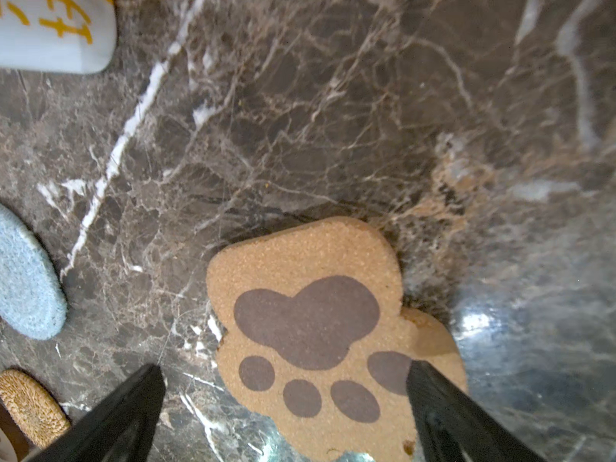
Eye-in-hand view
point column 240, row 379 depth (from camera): 0.14 m
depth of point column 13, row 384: 0.23 m
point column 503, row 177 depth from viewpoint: 0.09 m
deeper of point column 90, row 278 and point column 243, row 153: point column 90, row 278
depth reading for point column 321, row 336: 0.12 m
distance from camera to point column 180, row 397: 0.17 m
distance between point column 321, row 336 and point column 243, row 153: 0.08 m
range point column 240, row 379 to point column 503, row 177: 0.14 m
